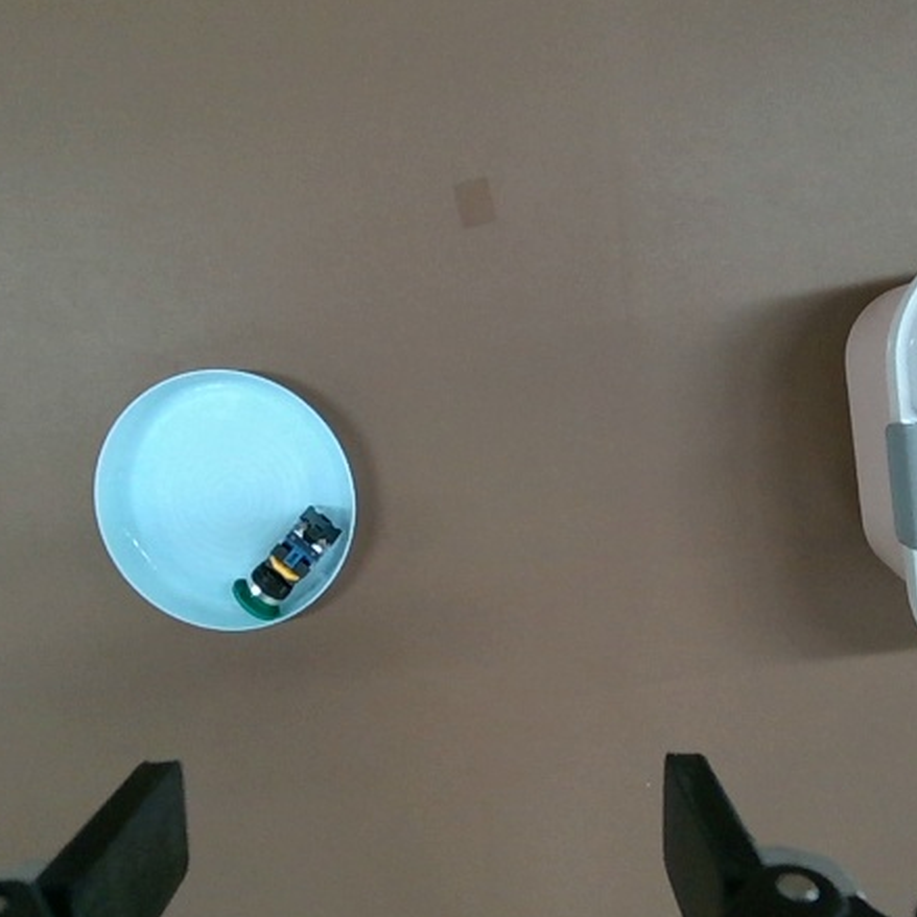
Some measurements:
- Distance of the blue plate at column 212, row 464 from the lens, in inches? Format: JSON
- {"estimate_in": 22.7}
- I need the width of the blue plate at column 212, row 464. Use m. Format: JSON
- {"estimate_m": 0.186}
